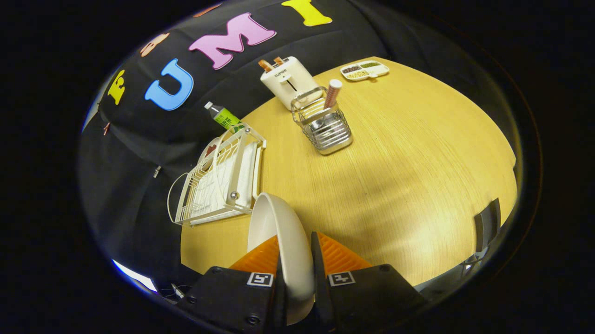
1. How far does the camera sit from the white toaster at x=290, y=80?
The camera's distance to the white toaster at x=290, y=80 comes out to 0.317 meters.
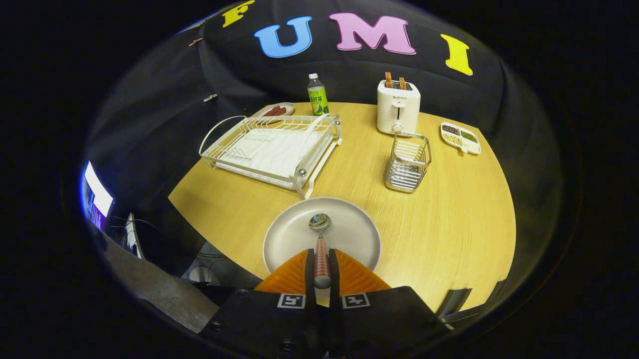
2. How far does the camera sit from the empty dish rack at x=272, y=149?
The camera's distance to the empty dish rack at x=272, y=149 comes out to 0.464 meters.
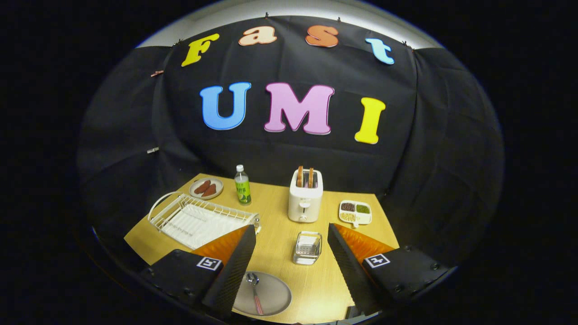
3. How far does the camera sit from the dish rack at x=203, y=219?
The camera's distance to the dish rack at x=203, y=219 comes out to 0.487 meters.
